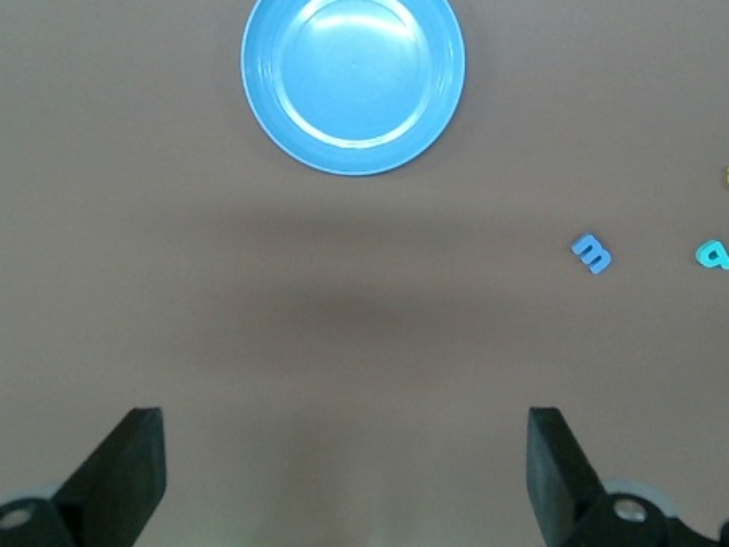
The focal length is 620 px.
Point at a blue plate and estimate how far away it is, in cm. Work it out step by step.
Location: (352, 53)
Edges: (242, 61), (463, 61)
Span in pixels = 463 − 242 = 221 px
Actual span ≈ 19.6 cm
Distance = focal length × actual span ÷ span in pixels = 620 × 19.6 ÷ 221 = 55.0 cm
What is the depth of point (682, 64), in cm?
56.2
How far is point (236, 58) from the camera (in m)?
0.56
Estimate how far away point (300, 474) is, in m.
0.64
